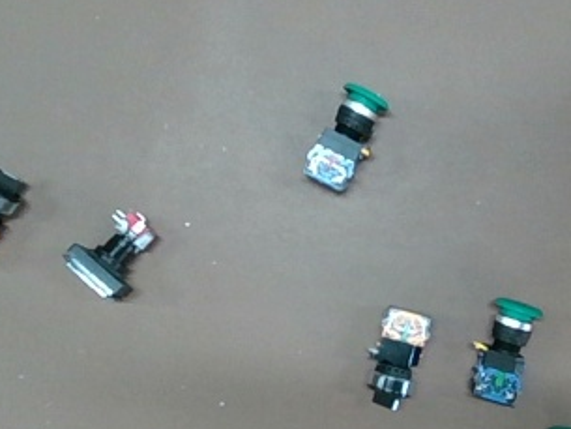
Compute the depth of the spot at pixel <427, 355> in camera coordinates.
565 millimetres

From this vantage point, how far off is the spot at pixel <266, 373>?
577 millimetres

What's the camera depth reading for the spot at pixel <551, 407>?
553 millimetres

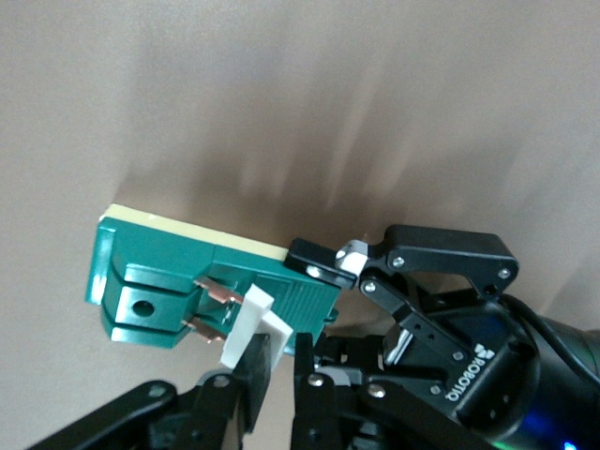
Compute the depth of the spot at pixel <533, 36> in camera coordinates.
173 millimetres

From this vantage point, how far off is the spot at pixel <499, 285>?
165 millimetres

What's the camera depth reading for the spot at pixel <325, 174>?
187 millimetres

